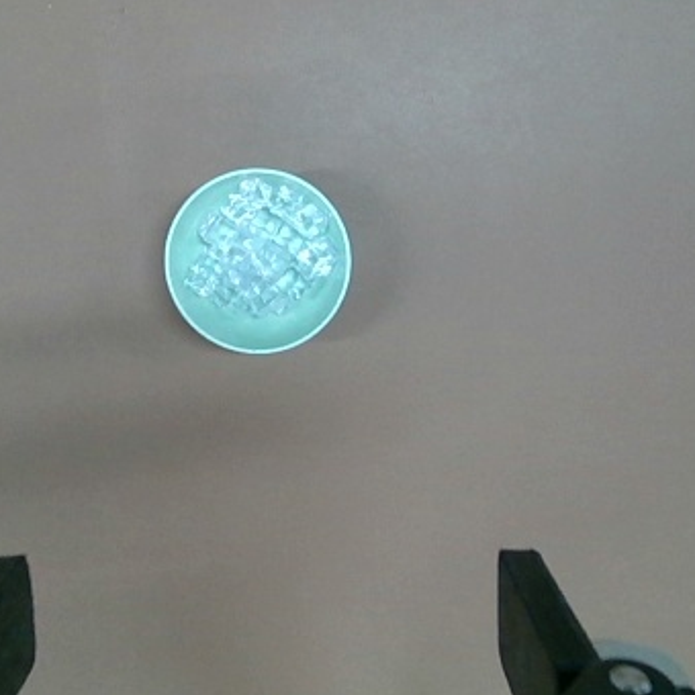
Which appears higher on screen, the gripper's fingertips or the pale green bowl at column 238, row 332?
The pale green bowl at column 238, row 332.
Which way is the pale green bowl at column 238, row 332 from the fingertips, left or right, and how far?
4.5 centimeters to the left.
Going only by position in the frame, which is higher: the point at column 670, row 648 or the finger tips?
The finger tips.
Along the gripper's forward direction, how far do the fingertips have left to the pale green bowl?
42.9 centimeters.
